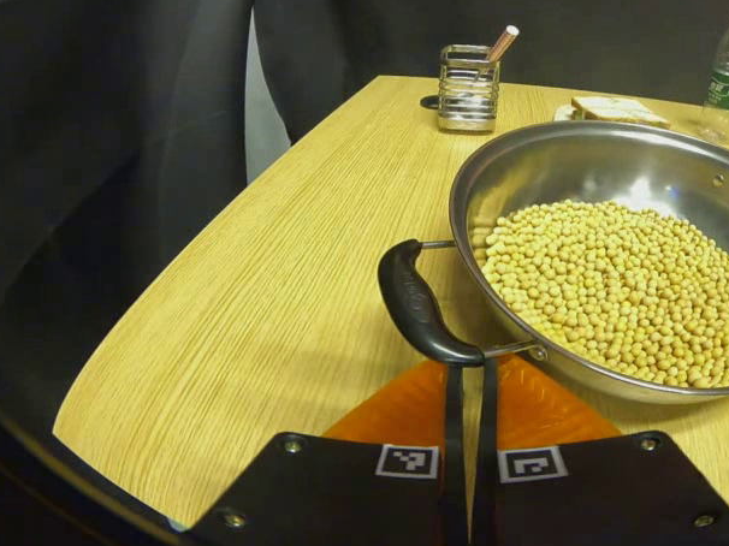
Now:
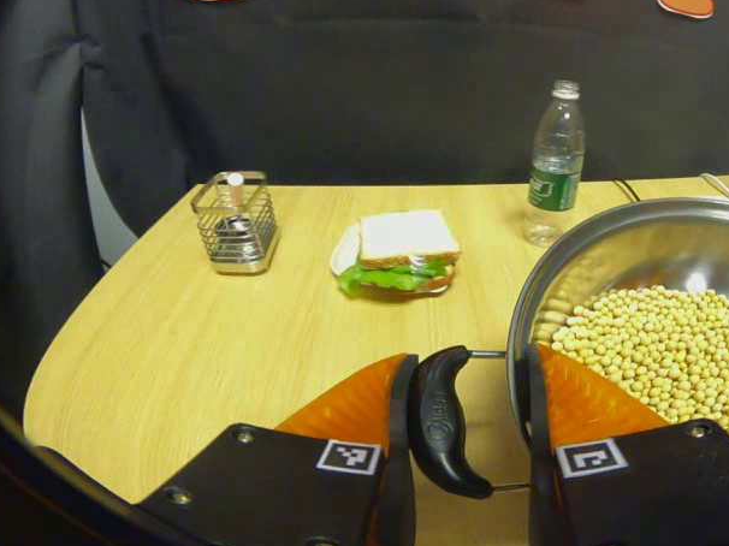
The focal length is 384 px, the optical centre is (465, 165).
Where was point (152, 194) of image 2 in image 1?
[312, 90]
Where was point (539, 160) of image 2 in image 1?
[720, 66]
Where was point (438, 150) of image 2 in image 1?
[611, 69]
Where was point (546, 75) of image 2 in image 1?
[704, 16]
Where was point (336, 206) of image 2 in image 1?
[530, 96]
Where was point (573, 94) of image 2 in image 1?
out of view
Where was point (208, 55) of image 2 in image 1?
out of view
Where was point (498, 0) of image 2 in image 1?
out of view
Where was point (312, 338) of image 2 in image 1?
hidden
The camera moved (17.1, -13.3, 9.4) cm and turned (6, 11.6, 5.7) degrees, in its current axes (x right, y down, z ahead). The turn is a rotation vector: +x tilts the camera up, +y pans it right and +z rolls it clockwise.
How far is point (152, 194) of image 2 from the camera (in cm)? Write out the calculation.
Match in image 1: (312, 90)
Lens distortion: too large to triangulate
Depth ≈ 62.6 cm
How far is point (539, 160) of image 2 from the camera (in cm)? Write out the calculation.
Match in image 1: (720, 66)
Lens distortion: too large to triangulate
Depth ≈ 44.7 cm
